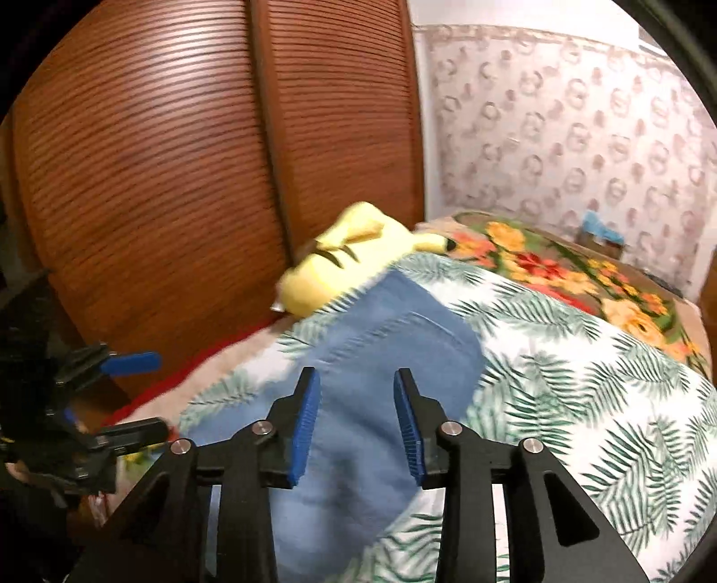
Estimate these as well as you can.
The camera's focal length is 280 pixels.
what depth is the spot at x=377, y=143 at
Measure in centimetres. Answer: 92.0
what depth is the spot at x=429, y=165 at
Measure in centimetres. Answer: 195.7
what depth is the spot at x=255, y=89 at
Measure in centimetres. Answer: 54.7
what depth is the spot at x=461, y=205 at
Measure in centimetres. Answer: 197.2
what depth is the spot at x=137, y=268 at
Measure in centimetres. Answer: 52.7
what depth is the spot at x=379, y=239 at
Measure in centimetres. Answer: 75.0
